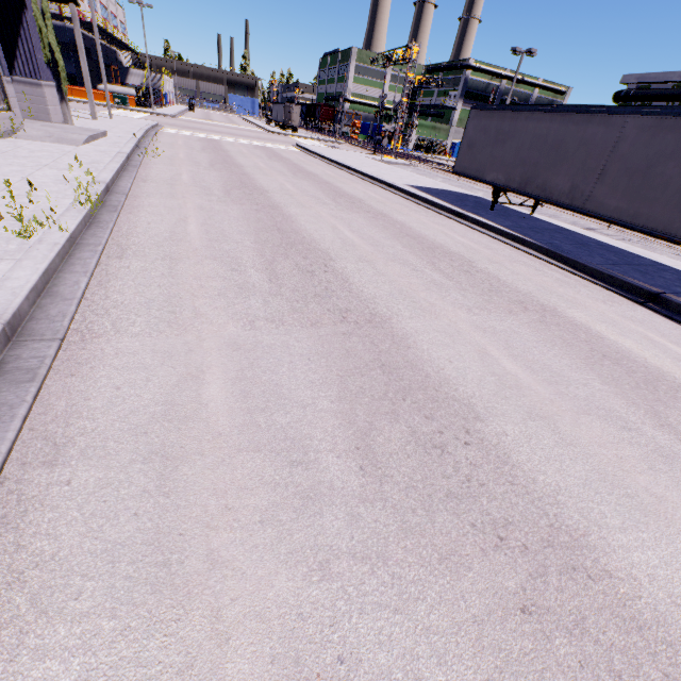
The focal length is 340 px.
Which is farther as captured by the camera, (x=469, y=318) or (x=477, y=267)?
(x=477, y=267)

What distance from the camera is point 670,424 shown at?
4047 mm

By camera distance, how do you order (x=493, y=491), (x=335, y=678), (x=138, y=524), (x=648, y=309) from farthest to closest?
(x=648, y=309) > (x=493, y=491) > (x=138, y=524) > (x=335, y=678)

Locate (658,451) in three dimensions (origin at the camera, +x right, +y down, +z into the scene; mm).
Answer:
(3358, 1175, 3600)

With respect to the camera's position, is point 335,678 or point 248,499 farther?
point 248,499

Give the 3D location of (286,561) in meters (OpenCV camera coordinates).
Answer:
(-0.34, 1.41, 2.18)

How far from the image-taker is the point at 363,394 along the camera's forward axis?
3658mm

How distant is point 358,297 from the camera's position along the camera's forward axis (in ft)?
18.7

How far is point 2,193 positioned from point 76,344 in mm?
5637

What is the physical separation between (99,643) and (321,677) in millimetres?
1145

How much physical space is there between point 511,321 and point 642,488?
3177mm

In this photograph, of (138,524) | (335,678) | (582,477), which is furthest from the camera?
(582,477)

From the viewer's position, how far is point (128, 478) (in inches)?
97.7

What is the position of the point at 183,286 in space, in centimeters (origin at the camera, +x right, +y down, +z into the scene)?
(-235, -80, 509)

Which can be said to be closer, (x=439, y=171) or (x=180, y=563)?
(x=180, y=563)

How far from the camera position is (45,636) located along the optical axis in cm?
172

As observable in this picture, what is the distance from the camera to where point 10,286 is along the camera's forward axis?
385 centimetres

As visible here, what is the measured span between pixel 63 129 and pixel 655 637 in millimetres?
20602

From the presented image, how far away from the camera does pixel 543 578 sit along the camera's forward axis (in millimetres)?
2330

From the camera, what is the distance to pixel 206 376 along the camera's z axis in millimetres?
3525

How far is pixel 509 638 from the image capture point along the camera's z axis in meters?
2.01

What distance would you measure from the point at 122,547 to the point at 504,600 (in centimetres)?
243

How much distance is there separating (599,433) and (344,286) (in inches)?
161
